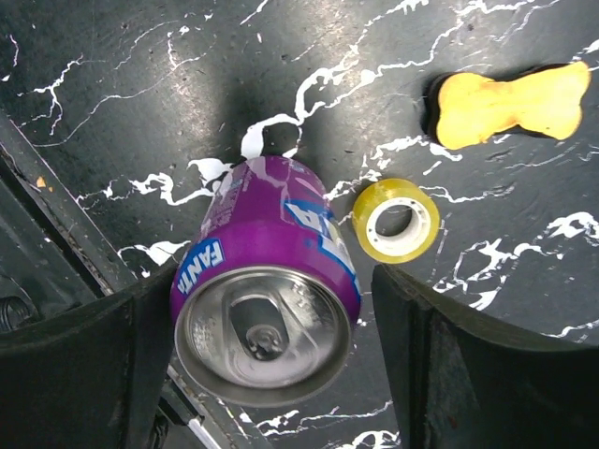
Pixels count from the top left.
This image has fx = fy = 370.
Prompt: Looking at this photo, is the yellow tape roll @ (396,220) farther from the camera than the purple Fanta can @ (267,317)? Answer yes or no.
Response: Yes

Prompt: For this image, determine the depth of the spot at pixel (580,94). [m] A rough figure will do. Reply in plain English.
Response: Looking through the camera, the spot at pixel (580,94) is about 0.18 m away.

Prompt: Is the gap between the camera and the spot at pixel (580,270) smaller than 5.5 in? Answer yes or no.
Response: No

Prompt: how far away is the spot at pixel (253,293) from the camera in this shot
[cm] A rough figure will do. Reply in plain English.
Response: The camera is separated from the spot at pixel (253,293) by 10 cm.

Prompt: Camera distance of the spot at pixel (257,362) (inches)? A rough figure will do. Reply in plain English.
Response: The spot at pixel (257,362) lies at roughly 4 in from the camera.

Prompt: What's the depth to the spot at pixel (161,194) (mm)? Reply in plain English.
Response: The spot at pixel (161,194) lies at roughly 210 mm from the camera.

